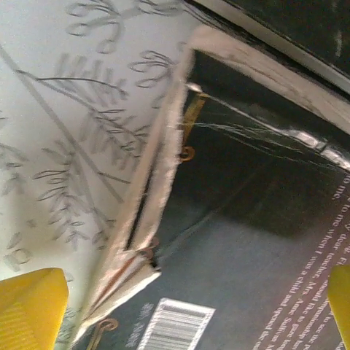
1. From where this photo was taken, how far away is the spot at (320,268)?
113 mm
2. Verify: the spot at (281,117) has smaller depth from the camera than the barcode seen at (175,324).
yes
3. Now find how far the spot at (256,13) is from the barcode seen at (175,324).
114 mm
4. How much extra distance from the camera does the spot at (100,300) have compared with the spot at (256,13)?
27 mm
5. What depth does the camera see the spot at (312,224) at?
105 mm
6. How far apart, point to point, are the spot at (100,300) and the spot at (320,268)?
88 mm
